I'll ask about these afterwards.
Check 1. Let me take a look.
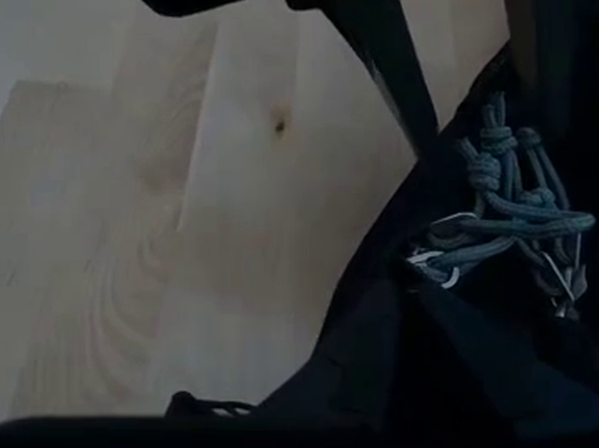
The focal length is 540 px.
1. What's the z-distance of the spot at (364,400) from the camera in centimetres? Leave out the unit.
6.1
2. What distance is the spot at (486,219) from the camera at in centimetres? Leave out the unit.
14.6
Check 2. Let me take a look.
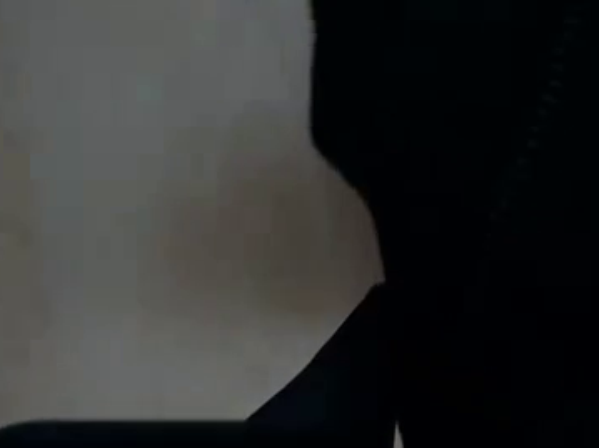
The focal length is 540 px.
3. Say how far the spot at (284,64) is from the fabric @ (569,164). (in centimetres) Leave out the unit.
8.0
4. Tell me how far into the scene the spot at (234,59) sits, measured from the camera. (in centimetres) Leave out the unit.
14.3
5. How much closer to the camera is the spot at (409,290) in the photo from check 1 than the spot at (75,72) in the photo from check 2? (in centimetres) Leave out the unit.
4.3
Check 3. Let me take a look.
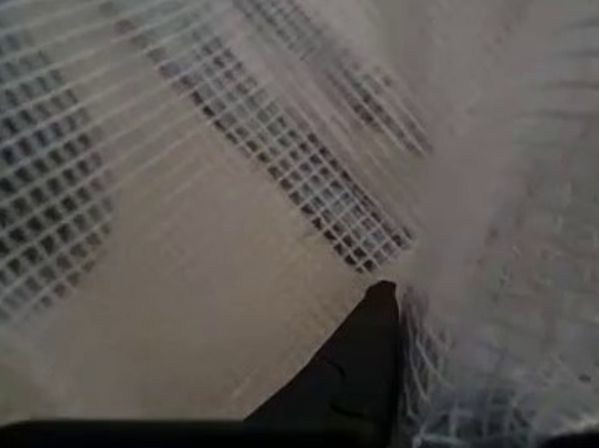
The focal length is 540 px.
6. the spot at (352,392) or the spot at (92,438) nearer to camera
spot at (92,438)
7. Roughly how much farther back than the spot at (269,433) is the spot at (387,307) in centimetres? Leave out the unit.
5.6
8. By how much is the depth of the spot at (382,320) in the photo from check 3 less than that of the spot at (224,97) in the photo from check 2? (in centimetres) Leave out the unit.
5.9
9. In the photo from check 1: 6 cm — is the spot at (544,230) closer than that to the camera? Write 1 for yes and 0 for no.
0
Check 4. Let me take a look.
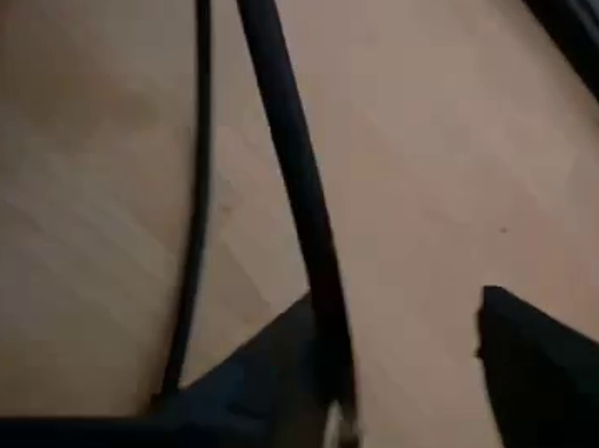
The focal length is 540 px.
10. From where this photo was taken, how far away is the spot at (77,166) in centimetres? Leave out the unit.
16.0
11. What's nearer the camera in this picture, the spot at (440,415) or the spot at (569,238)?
spot at (440,415)
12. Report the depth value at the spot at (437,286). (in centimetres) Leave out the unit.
20.7
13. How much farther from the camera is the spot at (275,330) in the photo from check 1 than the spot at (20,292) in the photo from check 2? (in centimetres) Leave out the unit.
5.9
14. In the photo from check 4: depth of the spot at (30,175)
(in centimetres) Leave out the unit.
15.5
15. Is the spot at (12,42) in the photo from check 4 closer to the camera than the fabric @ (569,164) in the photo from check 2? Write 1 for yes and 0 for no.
0
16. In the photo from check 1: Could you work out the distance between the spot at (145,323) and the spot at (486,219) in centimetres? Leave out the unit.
13.3
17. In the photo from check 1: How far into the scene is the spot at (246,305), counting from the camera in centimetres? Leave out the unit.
21.7
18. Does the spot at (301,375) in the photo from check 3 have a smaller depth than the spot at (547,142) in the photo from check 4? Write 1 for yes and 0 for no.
1
